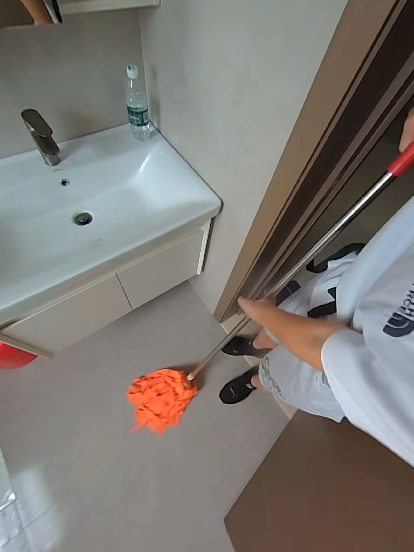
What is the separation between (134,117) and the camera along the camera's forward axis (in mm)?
820

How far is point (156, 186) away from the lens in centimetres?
94.7

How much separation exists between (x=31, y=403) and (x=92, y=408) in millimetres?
292

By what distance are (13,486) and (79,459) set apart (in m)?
0.267

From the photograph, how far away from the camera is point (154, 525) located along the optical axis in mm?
1093

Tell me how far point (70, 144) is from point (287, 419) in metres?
1.498

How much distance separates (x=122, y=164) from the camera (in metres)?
0.888

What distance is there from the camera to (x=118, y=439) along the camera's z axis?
1.247m

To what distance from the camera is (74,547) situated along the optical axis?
108.2 cm

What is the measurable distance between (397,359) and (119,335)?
1414mm

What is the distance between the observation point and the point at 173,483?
1.159m

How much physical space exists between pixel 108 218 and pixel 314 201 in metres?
0.684

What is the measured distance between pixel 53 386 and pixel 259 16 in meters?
1.634

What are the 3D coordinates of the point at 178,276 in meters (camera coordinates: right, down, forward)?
(-0.134, 0.002, 1.177)

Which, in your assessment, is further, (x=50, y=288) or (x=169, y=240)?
(x=169, y=240)

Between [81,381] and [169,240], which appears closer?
[169,240]

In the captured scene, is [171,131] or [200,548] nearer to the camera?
[171,131]

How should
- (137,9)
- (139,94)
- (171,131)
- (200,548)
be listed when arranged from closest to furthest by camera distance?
(137,9) < (139,94) < (171,131) < (200,548)

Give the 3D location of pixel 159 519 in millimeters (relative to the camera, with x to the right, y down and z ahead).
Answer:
(-213, 1086, 1100)

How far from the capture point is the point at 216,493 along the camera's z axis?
1145mm

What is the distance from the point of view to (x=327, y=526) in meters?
0.540

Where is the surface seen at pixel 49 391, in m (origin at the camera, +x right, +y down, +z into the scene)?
(-0.823, 0.603, 1.291)

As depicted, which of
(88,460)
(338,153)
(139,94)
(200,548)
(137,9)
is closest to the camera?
(338,153)
